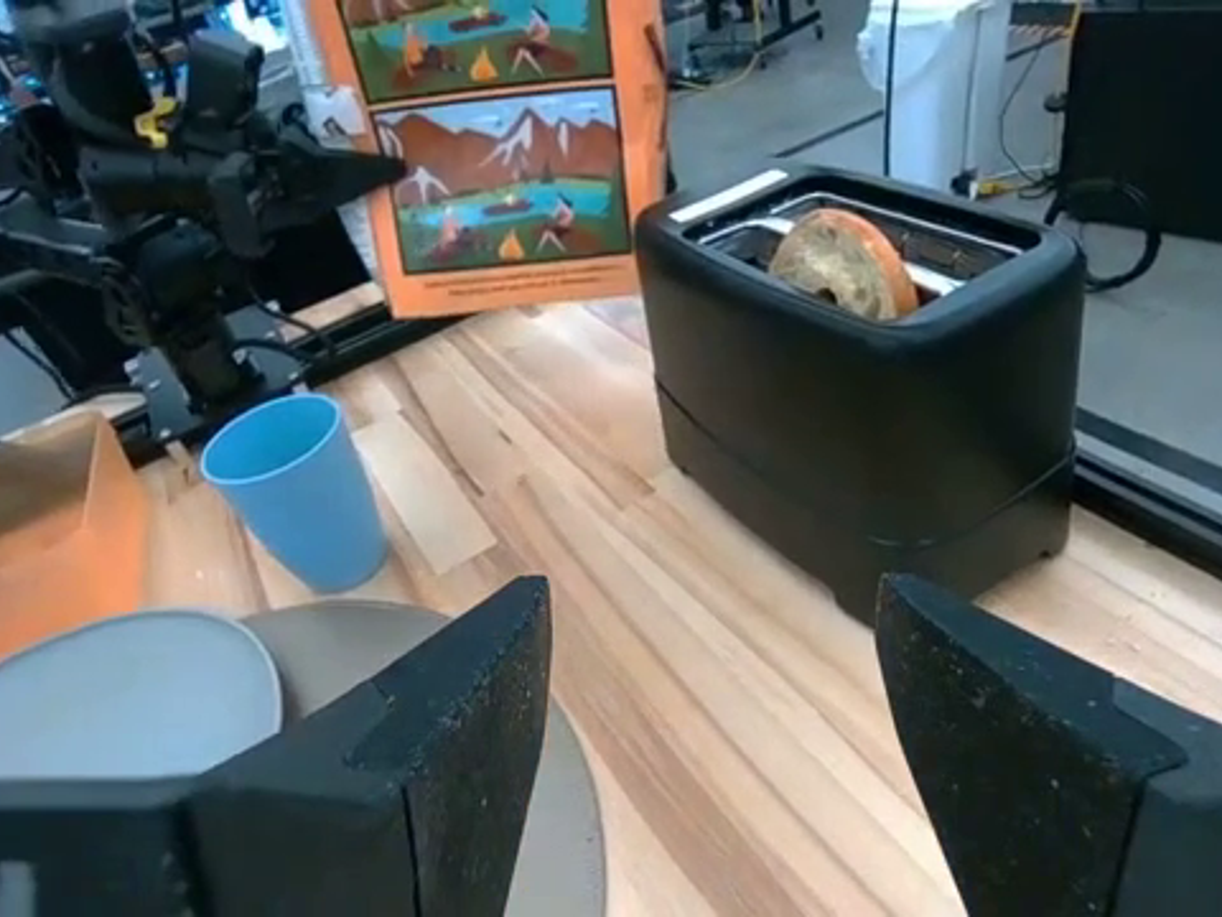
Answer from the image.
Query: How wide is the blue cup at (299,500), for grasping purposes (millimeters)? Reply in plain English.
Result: To fit around the blue cup at (299,500), the fingers should spread 68 mm.
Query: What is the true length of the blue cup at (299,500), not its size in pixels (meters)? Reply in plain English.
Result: At its longest, the blue cup at (299,500) measures roughly 0.117 m.
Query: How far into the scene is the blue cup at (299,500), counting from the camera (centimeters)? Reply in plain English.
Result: The blue cup at (299,500) lies at roughly 43.7 cm from the camera.
